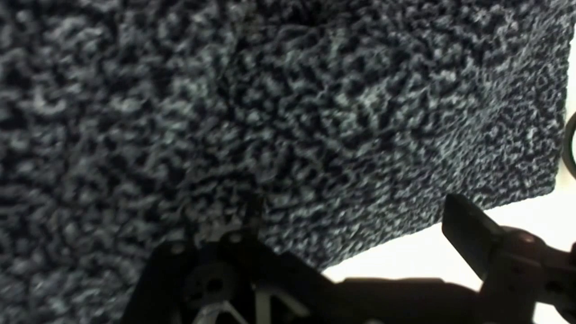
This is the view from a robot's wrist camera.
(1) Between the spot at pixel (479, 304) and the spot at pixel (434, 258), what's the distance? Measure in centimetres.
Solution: about 33.5 centimetres
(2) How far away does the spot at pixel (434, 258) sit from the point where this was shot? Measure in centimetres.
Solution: about 38.0 centimetres
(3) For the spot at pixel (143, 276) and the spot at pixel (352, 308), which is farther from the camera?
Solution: the spot at pixel (143, 276)
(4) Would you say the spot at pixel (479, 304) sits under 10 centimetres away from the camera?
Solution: yes
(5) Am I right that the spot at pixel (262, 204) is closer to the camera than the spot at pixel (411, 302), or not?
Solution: no
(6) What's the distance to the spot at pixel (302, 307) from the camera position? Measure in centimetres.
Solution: about 8.0 centimetres
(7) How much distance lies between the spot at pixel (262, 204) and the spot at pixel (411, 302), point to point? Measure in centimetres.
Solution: about 7.0 centimetres
